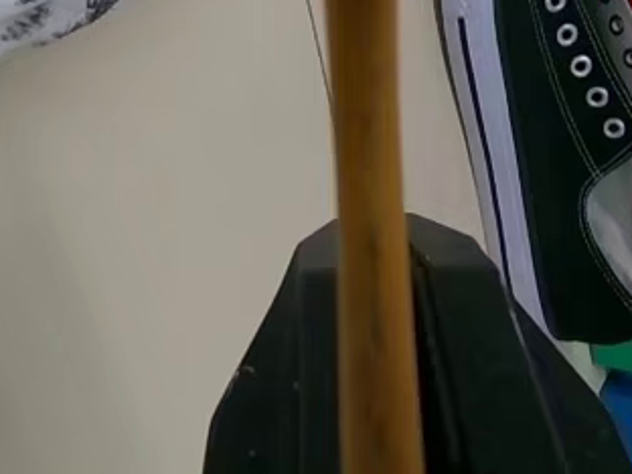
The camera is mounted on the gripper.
Of the two, pixel (21, 282) and pixel (432, 128), the one nearest the camera is pixel (21, 282).
Looking at pixel (452, 128) and pixel (444, 335), the camera sits closer to pixel (444, 335).
Between pixel (586, 213) and pixel (7, 94), the object deeper in the scene is pixel (586, 213).
The estimated depth of pixel (116, 345) from the camera is 9 in.
As the crow flies, pixel (7, 94) to pixel (21, 282) is 2 in.
